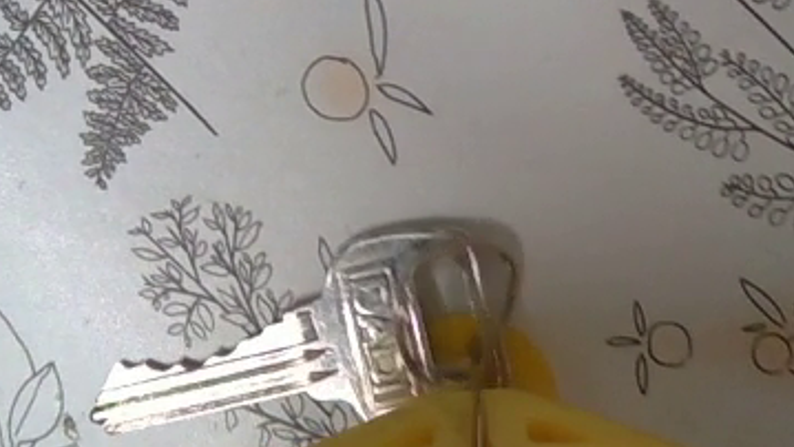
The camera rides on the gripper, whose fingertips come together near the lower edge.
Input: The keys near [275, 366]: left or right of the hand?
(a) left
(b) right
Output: a
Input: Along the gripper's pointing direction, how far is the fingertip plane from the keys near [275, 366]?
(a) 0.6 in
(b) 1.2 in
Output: a
